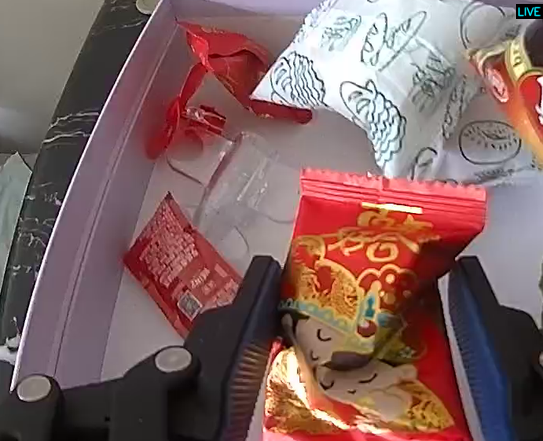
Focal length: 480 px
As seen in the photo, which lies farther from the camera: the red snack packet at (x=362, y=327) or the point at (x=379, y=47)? point at (x=379, y=47)
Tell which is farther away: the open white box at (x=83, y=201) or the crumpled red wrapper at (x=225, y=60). crumpled red wrapper
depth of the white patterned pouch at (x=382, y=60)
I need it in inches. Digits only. 6.3
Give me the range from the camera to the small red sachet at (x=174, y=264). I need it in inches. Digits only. 7.9
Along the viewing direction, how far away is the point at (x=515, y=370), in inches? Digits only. 2.9
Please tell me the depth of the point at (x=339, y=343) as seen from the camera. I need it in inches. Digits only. 4.0
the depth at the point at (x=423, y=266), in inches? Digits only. 4.1
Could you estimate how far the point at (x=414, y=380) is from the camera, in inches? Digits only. 3.8
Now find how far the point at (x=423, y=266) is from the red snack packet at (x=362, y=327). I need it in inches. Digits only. 0.8
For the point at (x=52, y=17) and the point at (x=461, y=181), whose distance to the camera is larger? point at (x=52, y=17)
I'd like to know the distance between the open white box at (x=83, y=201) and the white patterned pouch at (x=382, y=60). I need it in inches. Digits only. 5.1
